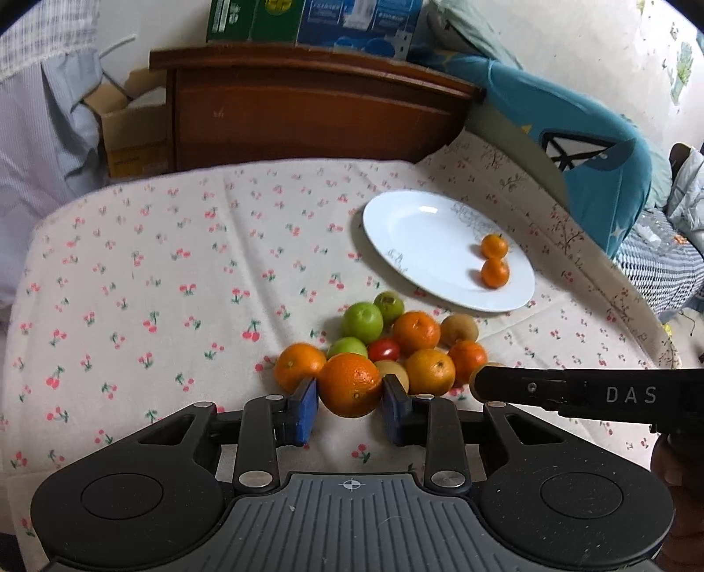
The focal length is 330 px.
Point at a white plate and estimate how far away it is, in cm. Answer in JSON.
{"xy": [429, 235], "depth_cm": 35.6}
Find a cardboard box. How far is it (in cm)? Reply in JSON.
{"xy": [133, 132], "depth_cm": 40.7}
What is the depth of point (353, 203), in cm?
37.2
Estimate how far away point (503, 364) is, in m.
0.25
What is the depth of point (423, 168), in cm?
48.9
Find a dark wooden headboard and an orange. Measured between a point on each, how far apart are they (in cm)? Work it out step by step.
Dark wooden headboard: pixel (238, 102), depth ≈ 35.2 cm
Orange: pixel (348, 382), depth ≈ 14.0 cm
Offset across the image ≈ 33.1 cm
Depth offset = 35.2 - 14.0 = 21.2 cm
Distance = sqrt(offset across the image^2 + depth offset^2) = sqrt(33.1^2 + 21.2^2) = 39.3 cm
